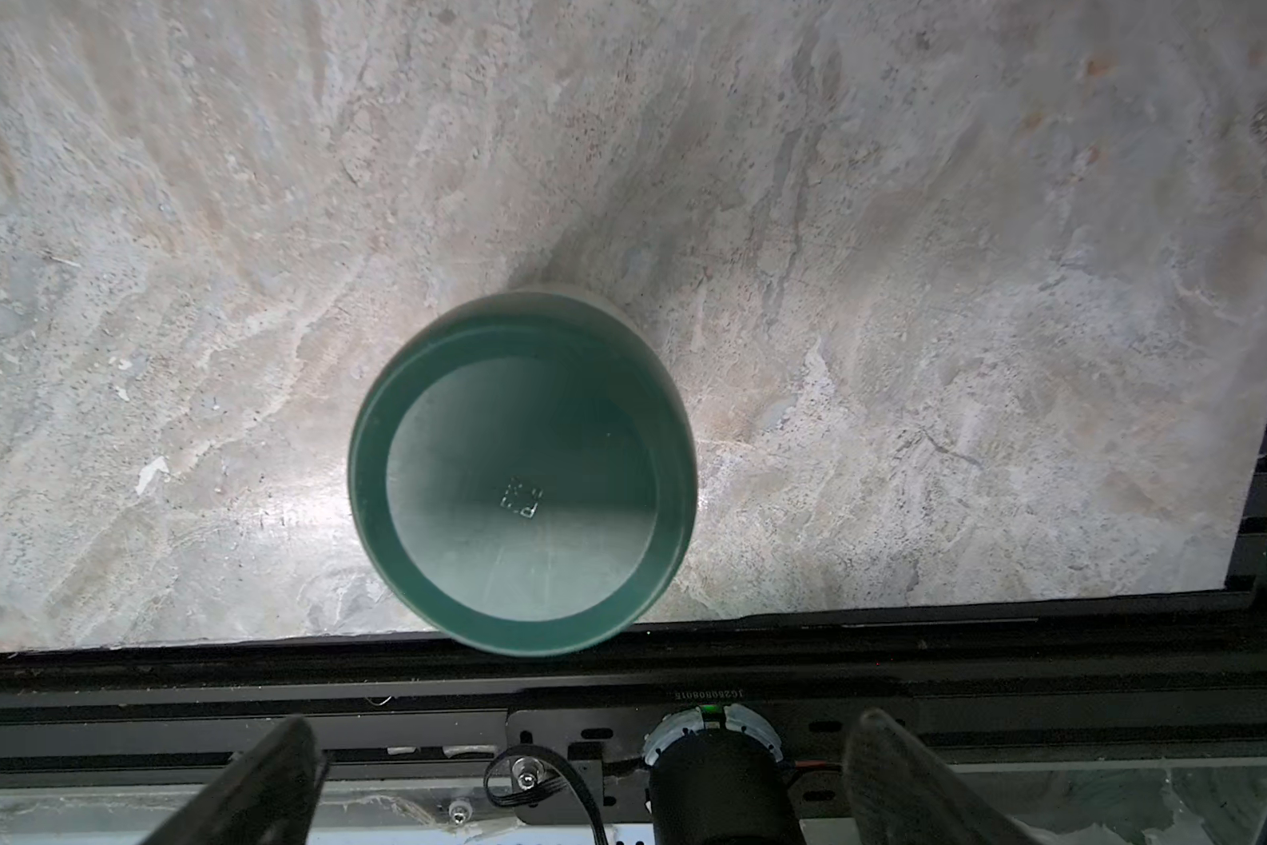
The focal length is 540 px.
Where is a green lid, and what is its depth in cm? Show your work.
Location: (522, 448)
Edge pixels: (435, 322), (615, 631)
Apparent size = √((615 - 435)² + (631 - 322)²) = 358 px
Real size ≈ 7.8 cm
Distance = focal length × real size / apparent size = 540 × 7.8 / 358 = 11.8 cm
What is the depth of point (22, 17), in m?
0.201
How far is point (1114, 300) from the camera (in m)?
0.224
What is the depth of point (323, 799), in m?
0.284
